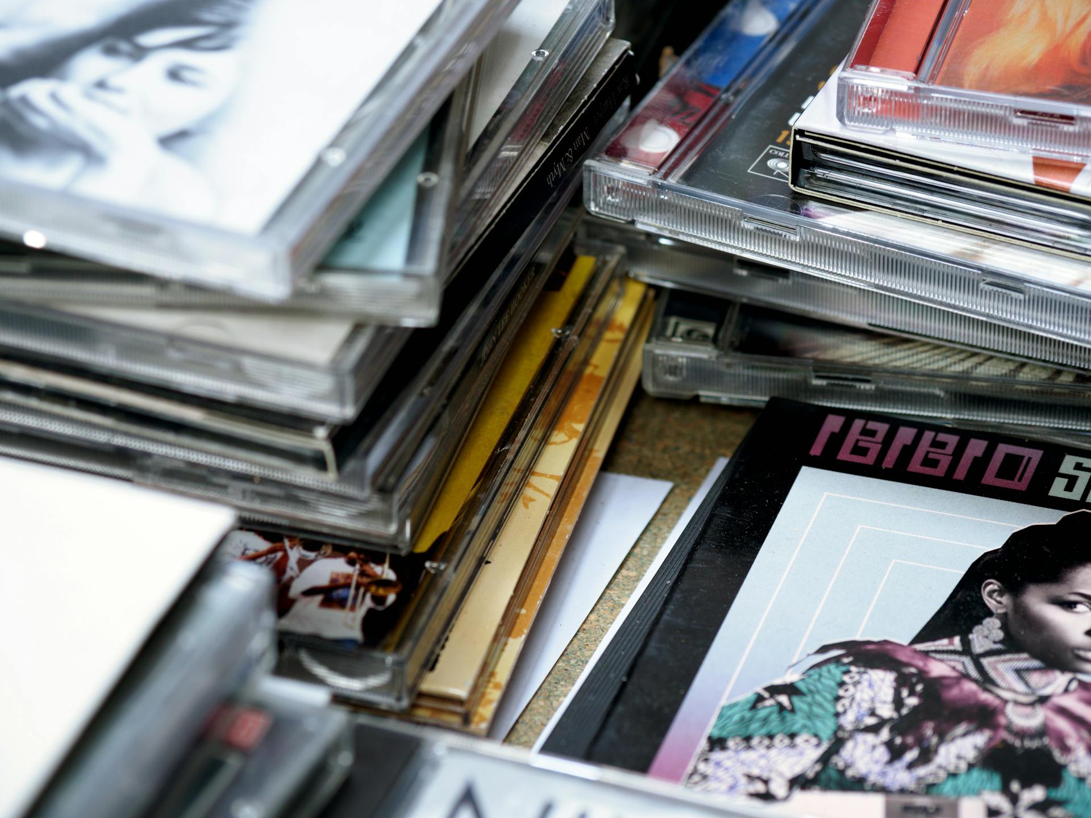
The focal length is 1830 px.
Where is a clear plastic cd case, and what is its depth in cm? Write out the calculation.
Pixel: (427, 585)
Endpoints: (302, 680), (620, 280)
Size in the image = sqrt((620 - 302)**2 + (680 - 280)**2) = 511 px
Real size ~ 11.5 cm
Distance = focal length * real size / size in the image = 1830 * 11.5 / 511 = 41.2 cm
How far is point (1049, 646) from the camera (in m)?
0.40
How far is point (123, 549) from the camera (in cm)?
34.4
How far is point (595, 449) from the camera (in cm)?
47.8
